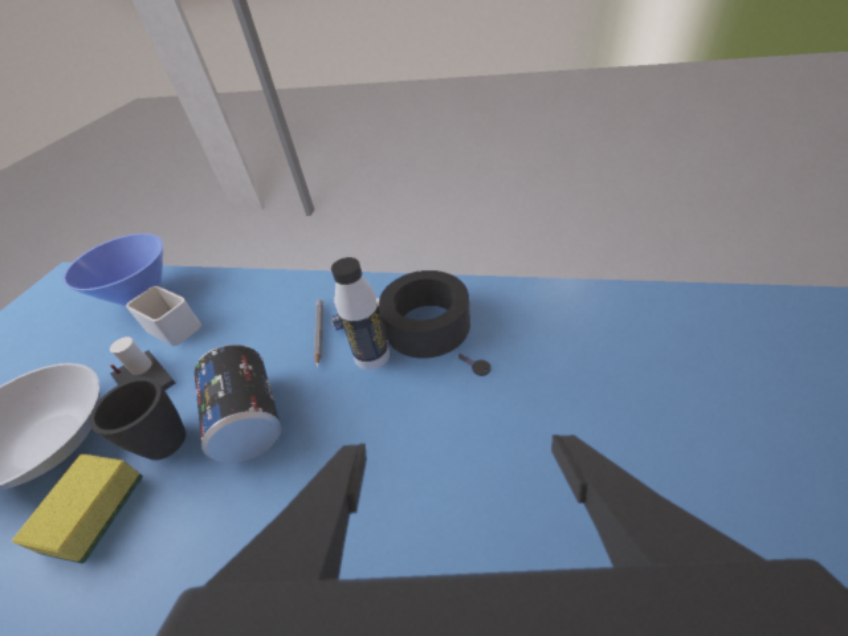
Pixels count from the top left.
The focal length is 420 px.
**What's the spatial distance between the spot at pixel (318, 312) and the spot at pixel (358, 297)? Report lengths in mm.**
roughly 165 millimeters

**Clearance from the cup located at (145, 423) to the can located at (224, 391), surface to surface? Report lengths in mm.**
roughly 24 millimeters

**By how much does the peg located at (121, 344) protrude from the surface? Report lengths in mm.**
roughly 44 millimeters

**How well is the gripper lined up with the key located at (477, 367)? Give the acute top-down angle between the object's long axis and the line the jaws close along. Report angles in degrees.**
roughly 35 deg

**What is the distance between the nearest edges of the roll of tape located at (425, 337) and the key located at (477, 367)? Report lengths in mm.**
roughly 11 millimeters

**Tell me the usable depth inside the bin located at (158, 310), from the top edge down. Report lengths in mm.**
roughly 47 millimeters

